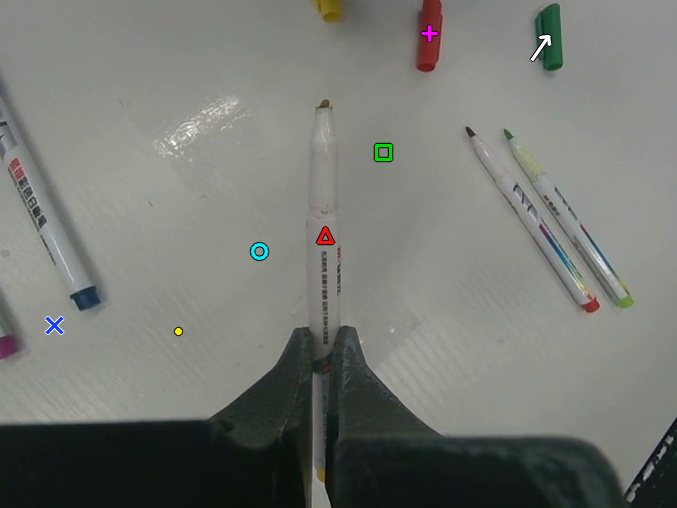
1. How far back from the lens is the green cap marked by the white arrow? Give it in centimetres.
28.8 cm.
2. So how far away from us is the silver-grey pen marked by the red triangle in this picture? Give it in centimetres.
13.1 cm.
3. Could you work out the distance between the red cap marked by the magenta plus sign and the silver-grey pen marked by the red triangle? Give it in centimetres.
18.6 cm.
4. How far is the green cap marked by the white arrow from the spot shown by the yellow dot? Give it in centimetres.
28.3 cm.
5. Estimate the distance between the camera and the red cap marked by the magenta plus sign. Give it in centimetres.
26.0 cm.
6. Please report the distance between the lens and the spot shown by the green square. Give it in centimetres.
25.0 cm.
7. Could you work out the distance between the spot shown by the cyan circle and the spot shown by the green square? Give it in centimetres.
8.7 cm.
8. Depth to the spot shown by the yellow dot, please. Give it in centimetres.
20.7 cm.
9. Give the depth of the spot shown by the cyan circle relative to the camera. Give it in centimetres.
22.3 cm.
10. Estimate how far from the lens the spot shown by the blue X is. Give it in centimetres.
19.3 cm.
